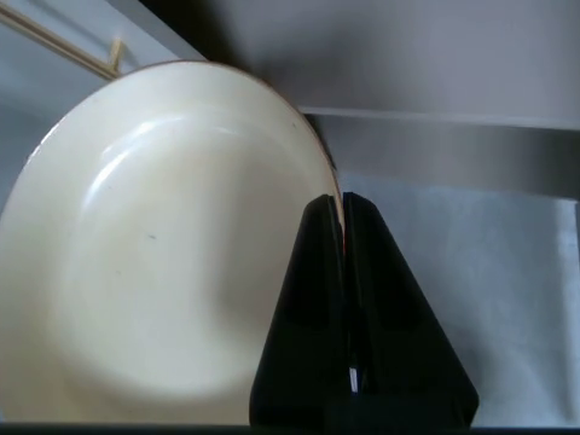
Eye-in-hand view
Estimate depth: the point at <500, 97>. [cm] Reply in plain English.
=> It's roughly 36.8 cm from the lens.
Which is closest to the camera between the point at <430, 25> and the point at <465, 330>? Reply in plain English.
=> The point at <430, 25> is in front.
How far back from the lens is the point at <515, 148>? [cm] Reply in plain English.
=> Somewhere near 60.9 cm.
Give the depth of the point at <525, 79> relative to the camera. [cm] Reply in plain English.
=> Roughly 35.8 cm from the viewpoint.
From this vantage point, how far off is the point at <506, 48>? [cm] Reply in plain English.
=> Maybe 35.8 cm.
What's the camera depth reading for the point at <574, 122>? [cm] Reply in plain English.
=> 34.7 cm, roughly.
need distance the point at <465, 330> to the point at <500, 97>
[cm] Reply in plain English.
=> About 48.0 cm, straight-line.
